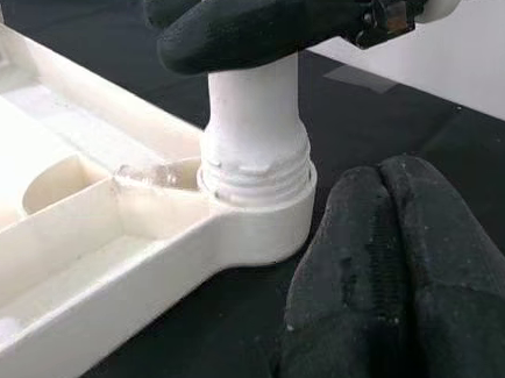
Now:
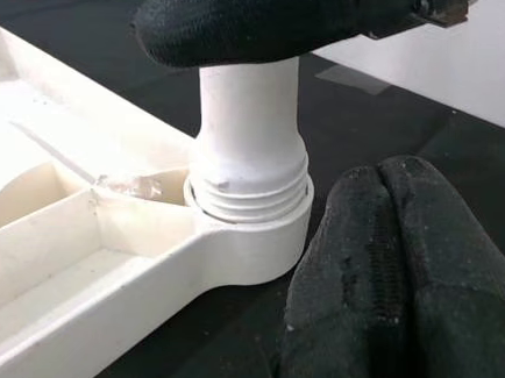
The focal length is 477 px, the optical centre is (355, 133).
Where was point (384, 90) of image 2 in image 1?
[391, 88]
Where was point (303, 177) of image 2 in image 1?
[305, 162]
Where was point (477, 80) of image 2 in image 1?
[480, 77]
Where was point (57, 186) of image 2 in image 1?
[83, 176]
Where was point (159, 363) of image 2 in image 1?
[177, 335]
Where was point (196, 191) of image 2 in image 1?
[207, 178]
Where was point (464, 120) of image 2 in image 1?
[468, 115]
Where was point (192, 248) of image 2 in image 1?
[205, 229]
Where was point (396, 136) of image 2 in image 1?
[401, 131]
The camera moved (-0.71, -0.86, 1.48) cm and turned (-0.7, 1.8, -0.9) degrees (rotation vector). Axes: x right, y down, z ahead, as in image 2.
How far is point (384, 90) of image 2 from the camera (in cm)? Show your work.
In image 1: (391, 88)
Lens distortion: small
Corrected for the turn = (391, 88) rotated by (0.7, -1.8, 0.9) degrees = (377, 83)
Shift in x = 377 - 384 = -7 px, too small to triangulate
Estimated depth ≈ 45.2 cm
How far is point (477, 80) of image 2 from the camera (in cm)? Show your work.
In image 1: (480, 77)
Lens distortion: small
Corrected for the turn = (480, 77) rotated by (0.7, -1.8, 0.9) degrees = (465, 73)
Shift in x = 465 - 477 = -12 px
Pixels from centre = 465 - 355 = 110 px
Depth = (focal length · move right - pixels from centre · move ahead) / shift = (477 · (-0.71) - 110 · 1.48) / (-12) = (-338.67 - 162.8) / (-12) = -501.47 / (-12) = 41.8 cm
